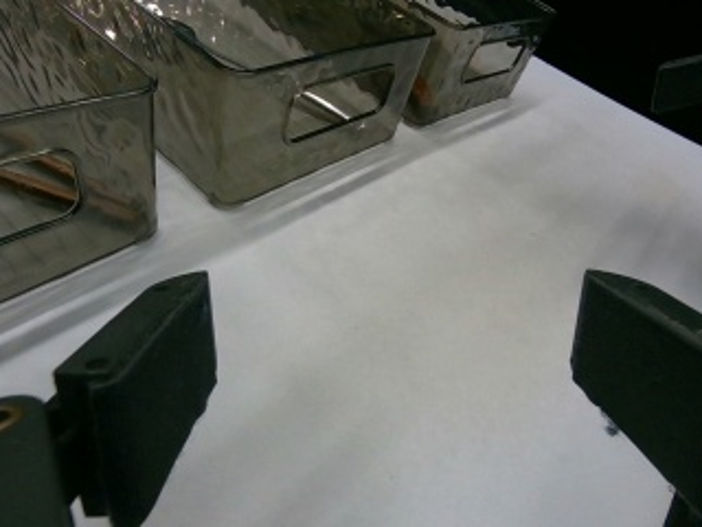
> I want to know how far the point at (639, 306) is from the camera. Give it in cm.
7.7 cm
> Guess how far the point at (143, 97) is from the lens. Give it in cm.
16.8 cm
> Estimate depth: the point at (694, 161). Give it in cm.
45.3 cm
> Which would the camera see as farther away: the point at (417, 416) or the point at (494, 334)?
The point at (494, 334)
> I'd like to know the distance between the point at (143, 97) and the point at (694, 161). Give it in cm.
49.7 cm
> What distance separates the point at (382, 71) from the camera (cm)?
26.6 cm
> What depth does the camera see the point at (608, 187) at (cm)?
37.0 cm
